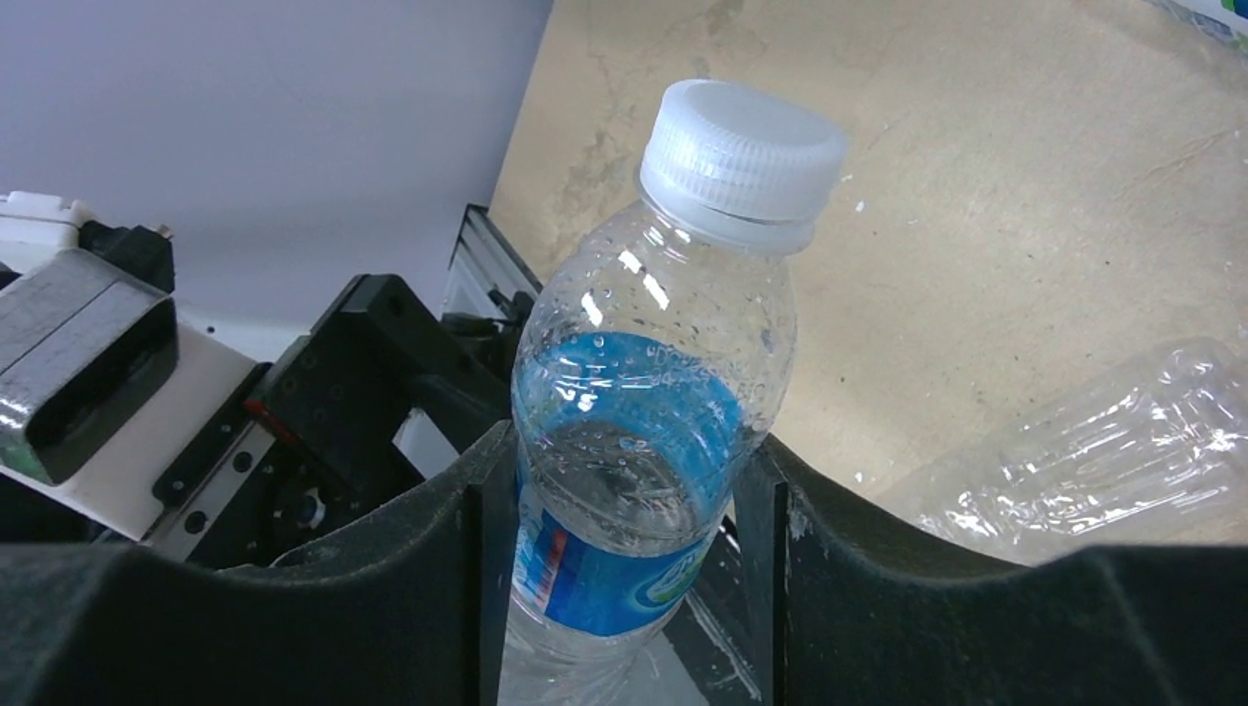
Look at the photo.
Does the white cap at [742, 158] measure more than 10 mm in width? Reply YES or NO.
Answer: YES
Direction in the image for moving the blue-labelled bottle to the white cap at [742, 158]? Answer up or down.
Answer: Up
